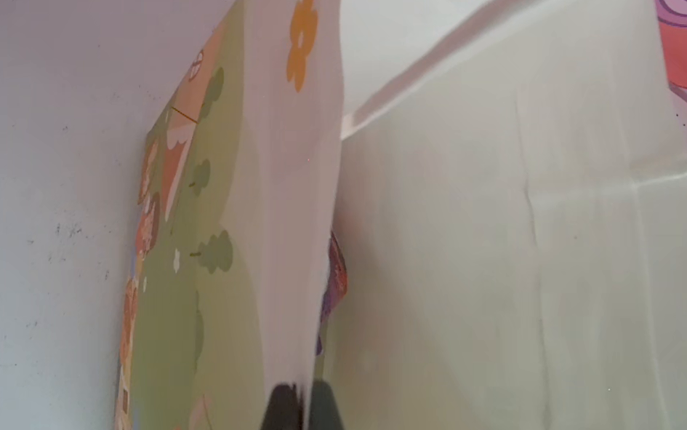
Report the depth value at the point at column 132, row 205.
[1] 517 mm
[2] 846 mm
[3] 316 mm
[3] 316 mm
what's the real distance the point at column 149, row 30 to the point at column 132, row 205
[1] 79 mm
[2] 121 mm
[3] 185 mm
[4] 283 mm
[2] 121 mm
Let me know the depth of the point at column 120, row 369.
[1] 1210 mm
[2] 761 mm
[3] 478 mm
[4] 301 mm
[4] 301 mm
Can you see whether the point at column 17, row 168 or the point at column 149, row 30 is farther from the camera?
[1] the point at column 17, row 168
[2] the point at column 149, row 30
[2] the point at column 149, row 30
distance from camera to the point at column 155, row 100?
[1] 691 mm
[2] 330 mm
[2] 330 mm
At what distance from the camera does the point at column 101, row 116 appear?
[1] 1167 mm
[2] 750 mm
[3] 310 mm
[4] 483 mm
[3] 310 mm
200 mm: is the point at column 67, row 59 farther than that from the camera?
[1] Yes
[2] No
[1] Yes
